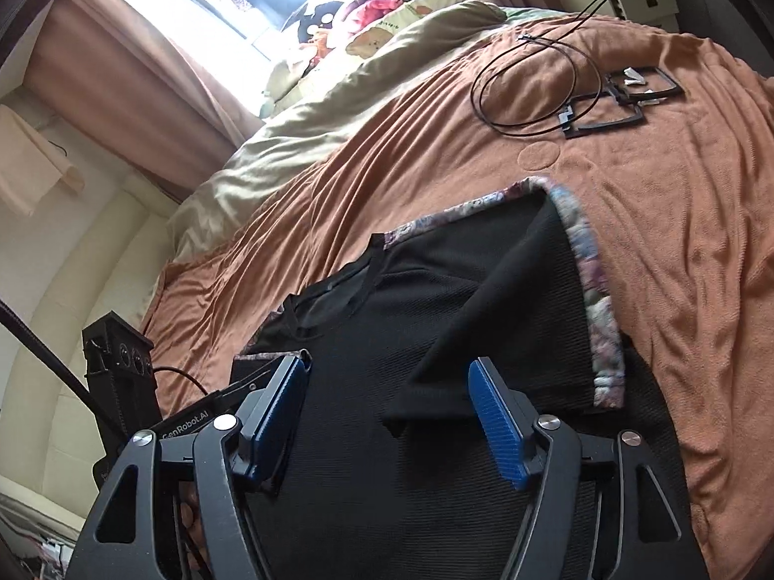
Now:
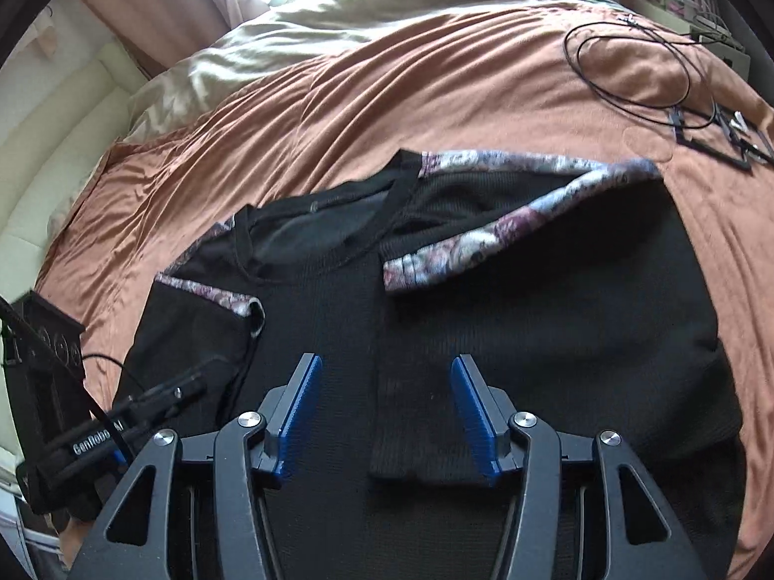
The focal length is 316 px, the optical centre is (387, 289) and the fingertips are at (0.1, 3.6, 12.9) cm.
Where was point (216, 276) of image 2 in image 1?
[278, 344]
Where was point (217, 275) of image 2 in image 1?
[278, 344]
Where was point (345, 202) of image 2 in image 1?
[347, 278]
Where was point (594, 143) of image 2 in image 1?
[495, 177]
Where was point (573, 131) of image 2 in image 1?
[480, 175]
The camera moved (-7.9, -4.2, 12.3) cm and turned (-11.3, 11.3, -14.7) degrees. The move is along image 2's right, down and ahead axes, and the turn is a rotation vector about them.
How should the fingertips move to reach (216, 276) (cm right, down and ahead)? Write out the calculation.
Match in image 1: (278, 344)
Lens distortion: too large to triangulate
Depth ≈ 28.5 cm
Right of the camera ≈ -17.2 cm
Down from the camera ≈ -1.3 cm
From the fingertips = (right, down, depth) - fingertips = (-17.2, -1.3, 28.5) - (0.1, 3.6, 12.9) = (-17.3, -4.9, 15.6) cm
Is that point where the fingertips would close? no
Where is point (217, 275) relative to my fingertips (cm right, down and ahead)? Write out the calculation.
Match in image 1: (278, 344)
Lens distortion: too large to triangulate
Depth ≈ 28.6 cm
Right of the camera ≈ -17.2 cm
Down from the camera ≈ -1.4 cm
From the fingertips = (right, down, depth) - fingertips = (-17.2, -1.4, 28.6) - (0.1, 3.6, 12.9) = (-17.3, -5.0, 15.7) cm
Is that point where the fingertips would close? no
